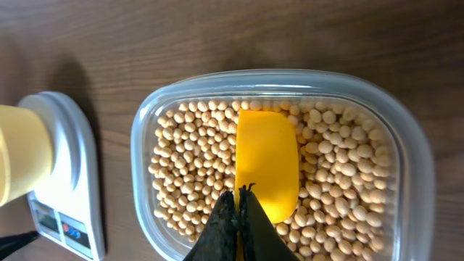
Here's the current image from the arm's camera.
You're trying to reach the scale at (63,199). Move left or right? Left.
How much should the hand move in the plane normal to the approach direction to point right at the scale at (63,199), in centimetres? 21.7 cm left, 13.7 cm down.
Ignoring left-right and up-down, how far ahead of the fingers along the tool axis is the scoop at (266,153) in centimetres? About 2.6 cm.
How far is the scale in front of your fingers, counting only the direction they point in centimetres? About 16.4 cm.
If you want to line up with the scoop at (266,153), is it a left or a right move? Right.
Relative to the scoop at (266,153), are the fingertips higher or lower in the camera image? Lower.
